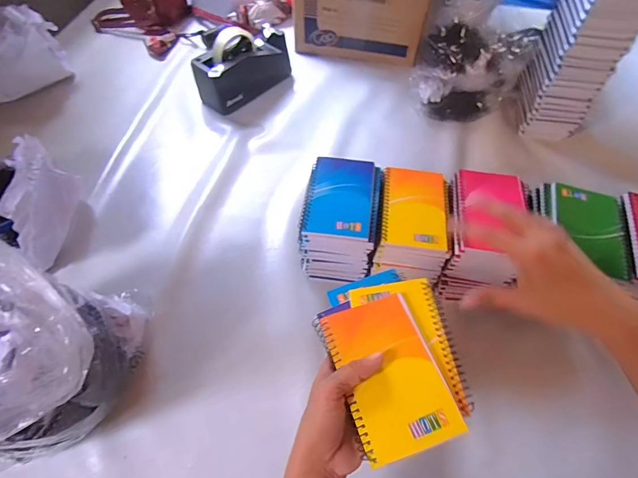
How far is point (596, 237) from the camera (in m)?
0.454
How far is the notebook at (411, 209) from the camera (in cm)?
49.7
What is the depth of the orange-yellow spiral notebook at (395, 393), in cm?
32.5
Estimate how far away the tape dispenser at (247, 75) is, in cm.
74.5
